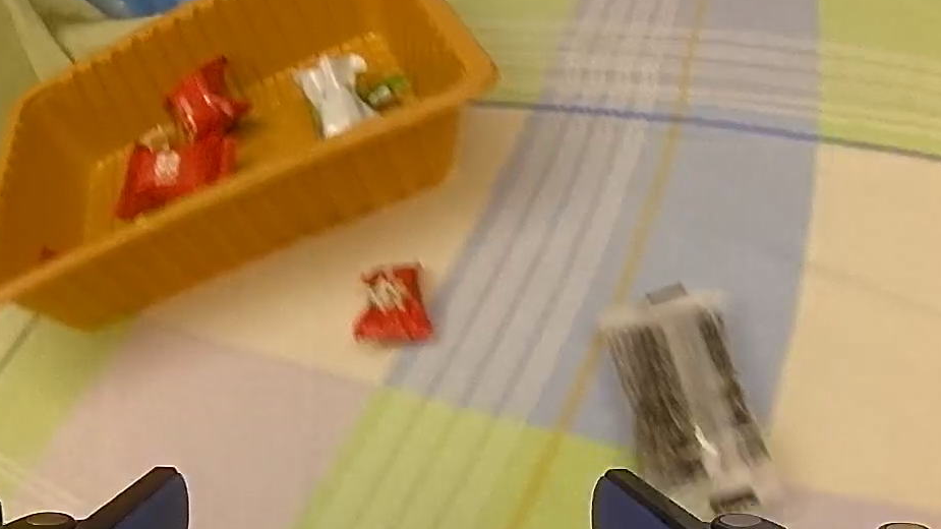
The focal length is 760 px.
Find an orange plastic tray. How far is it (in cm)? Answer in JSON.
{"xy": [443, 31], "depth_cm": 33.9}
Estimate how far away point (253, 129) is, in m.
0.45
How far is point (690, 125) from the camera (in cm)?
34.0
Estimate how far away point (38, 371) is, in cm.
37.7
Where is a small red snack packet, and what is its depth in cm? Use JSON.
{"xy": [393, 304], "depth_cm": 30.9}
